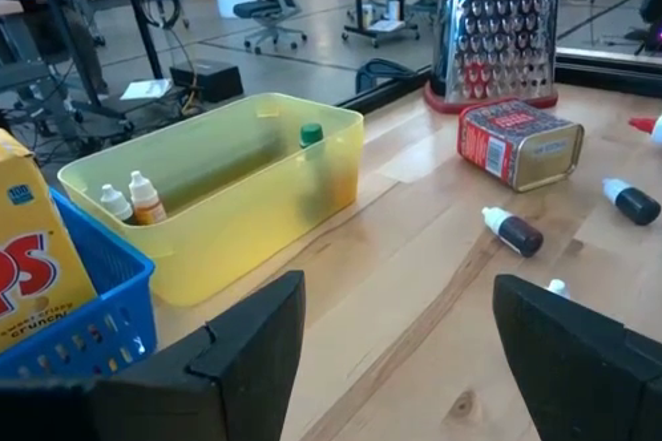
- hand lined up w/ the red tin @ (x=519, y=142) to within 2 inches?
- No.
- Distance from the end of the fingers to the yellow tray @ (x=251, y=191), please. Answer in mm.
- Estimated at 173 millimetres.
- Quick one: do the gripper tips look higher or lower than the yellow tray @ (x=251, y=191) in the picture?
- In the picture, the gripper tips appear lower than the yellow tray @ (x=251, y=191).
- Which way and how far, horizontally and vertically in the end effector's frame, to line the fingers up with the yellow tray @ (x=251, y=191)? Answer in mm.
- Shift 77 millimetres to the left and 20 millimetres down.
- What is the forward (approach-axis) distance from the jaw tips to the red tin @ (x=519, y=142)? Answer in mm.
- The red tin @ (x=519, y=142): 225 millimetres.
